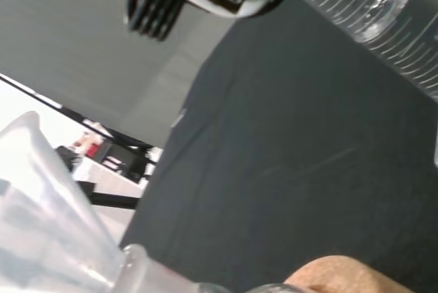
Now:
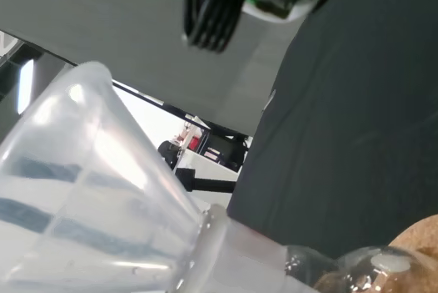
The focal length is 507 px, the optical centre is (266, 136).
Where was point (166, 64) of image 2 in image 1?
[70, 67]
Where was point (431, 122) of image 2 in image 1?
[330, 164]
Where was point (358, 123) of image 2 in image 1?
[265, 155]
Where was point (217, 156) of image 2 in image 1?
[118, 166]
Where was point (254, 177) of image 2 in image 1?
[159, 195]
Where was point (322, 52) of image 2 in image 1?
[235, 79]
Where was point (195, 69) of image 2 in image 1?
[101, 76]
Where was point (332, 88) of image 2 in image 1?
[243, 117]
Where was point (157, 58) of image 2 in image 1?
[61, 60]
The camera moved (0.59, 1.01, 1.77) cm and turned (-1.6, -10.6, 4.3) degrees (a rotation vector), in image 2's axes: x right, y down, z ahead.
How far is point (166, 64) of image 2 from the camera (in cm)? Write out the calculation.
Same point in image 1: (70, 67)
Lens distortion: small
With the camera's turn undone = (70, 67) rotated by (1.6, 10.6, -4.3) degrees = (166, 67)
Shift in y = 67 − 64 = 3 px, too small to triangulate
Depth ≈ 184.4 cm
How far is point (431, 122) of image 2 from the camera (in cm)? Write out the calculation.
Same point in image 1: (330, 164)
Lens distortion: small
With the camera's turn undone = (330, 164) rotated by (1.6, 10.6, -4.3) degrees = (430, 142)
Shift in y = 142 − 122 = 20 px
Pixels from centre = 142 − 136 = 6 px
Depth = (focal length × move down − pixels from centre × move ahead) / shift = (507 × 1.01 − 6 × 1.77) / 20 = (512.07 − 10.62) / 20 = 501.45 / 20 = 25.1 cm
